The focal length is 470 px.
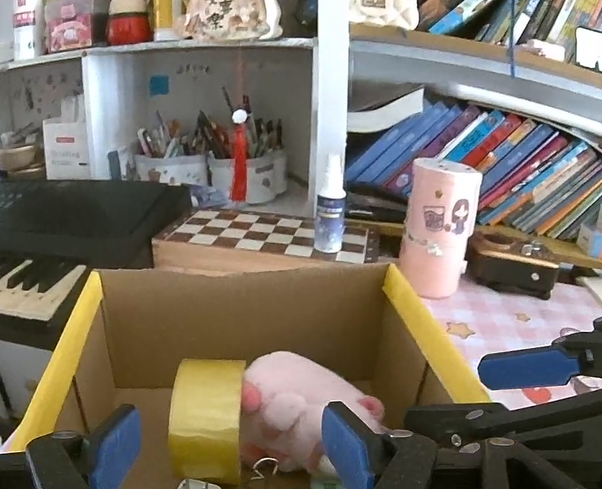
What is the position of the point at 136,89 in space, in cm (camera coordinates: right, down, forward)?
(-32.7, -32.7, 87.9)

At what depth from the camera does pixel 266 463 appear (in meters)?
0.275

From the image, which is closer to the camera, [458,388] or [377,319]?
[458,388]

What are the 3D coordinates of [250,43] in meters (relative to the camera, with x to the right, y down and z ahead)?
(-0.066, -0.299, 0.644)

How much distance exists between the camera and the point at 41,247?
57.3 cm

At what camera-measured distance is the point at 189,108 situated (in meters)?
0.930

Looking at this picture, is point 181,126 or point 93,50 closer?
point 93,50

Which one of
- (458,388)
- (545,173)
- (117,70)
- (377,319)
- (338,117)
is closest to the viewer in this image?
(458,388)

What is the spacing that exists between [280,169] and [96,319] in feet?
1.935

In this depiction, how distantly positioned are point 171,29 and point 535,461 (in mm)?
729

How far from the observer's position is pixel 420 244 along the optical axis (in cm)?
55.5

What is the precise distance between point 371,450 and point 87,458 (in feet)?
0.216

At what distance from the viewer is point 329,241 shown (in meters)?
0.556

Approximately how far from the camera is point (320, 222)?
55.0 cm

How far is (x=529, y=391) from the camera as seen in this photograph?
1.339ft

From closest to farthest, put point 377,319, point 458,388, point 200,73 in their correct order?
point 458,388 < point 377,319 < point 200,73

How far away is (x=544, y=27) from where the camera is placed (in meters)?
0.610

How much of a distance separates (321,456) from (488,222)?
586 mm

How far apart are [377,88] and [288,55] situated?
187 millimetres

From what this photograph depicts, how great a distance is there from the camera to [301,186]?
0.919m

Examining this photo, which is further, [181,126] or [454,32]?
[181,126]

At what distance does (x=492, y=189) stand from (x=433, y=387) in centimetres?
52.6

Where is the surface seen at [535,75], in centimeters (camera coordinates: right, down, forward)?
(39.6, -28.7, 67.1)
